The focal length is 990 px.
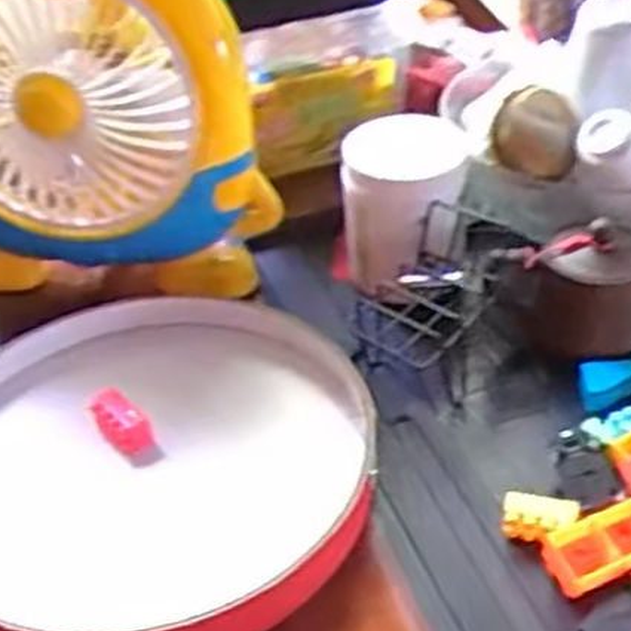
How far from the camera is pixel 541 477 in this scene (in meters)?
0.580

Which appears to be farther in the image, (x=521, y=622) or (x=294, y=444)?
(x=294, y=444)

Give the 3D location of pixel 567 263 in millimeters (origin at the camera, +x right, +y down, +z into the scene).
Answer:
(167, -34, 649)

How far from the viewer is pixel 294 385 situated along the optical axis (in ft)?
2.122

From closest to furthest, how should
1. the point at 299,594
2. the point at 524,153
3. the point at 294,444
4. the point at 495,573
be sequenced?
1. the point at 299,594
2. the point at 495,573
3. the point at 294,444
4. the point at 524,153

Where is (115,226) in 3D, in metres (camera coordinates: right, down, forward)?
(-0.136, -0.061, 0.691)

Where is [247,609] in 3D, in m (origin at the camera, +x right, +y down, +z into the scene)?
(-0.033, 0.143, 0.484)

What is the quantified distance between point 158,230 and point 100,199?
4.6 cm

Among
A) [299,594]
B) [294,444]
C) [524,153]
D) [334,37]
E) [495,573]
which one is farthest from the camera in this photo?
[334,37]

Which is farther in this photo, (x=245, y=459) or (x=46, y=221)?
(x=46, y=221)

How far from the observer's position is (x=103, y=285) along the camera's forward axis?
29.68 inches

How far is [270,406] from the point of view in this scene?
25.30 inches

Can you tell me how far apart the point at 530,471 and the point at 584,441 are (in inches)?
1.46

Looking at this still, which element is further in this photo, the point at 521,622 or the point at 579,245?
the point at 579,245

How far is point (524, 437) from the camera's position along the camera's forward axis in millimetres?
621

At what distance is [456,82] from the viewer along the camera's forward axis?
0.805m

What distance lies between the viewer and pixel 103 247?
699 millimetres

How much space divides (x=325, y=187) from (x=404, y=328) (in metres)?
0.233

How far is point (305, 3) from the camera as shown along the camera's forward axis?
0.767 metres

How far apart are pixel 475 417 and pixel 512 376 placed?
51mm

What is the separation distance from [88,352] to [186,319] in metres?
0.067

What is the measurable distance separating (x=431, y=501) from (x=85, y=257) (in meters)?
0.298

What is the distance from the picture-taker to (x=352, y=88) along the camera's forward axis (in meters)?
0.796
